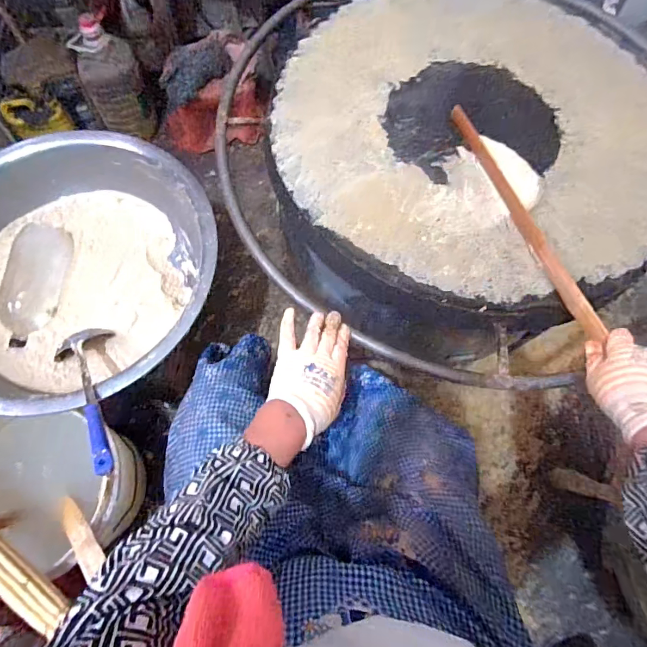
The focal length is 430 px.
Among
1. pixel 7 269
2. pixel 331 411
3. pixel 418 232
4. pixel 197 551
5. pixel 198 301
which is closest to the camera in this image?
pixel 197 551

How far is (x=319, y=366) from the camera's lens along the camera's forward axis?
0.514m

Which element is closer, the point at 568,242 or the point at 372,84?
the point at 568,242

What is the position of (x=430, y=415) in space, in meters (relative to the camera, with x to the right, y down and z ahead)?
(0.150, 0.130, 0.638)

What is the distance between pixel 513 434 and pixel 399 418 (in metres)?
0.564

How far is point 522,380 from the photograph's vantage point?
23.49 inches

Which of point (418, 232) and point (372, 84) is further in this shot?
point (372, 84)

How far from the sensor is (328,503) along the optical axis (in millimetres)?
579

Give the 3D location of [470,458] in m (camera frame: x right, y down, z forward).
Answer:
(0.199, 0.183, 0.618)

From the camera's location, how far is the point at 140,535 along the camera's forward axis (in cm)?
34.5

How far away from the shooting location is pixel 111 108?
3.893 ft

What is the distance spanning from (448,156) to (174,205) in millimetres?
524

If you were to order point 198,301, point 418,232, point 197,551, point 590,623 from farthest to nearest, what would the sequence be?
1. point 590,623
2. point 198,301
3. point 418,232
4. point 197,551

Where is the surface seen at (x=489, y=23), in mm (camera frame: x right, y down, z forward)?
(277, -507, 745)

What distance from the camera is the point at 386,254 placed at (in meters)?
0.594

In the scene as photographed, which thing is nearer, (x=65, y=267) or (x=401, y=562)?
(x=401, y=562)

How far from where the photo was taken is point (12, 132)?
3.441 feet

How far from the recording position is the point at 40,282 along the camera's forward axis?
2.566 feet

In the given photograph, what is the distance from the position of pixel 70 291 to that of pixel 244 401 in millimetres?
478

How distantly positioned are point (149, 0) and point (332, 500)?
1233mm

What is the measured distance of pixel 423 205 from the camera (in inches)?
24.70

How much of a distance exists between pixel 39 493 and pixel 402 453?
57.7 cm

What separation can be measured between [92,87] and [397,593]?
1342 mm
